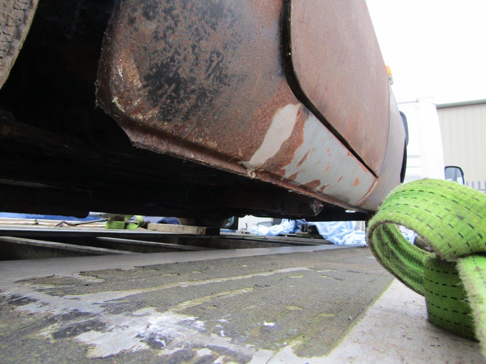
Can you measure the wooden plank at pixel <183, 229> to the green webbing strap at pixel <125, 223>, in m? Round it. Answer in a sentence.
The distance from the wooden plank at pixel <183, 229> to the green webbing strap at pixel <125, 223> is 0.60 m.
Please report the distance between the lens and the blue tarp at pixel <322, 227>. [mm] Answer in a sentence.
Relative to the camera, the blue tarp at pixel <322, 227> sits at a depth of 2869 mm.
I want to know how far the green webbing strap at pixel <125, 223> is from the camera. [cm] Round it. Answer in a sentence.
In this image, the depth of the green webbing strap at pixel <125, 223> is roughly 298 cm.
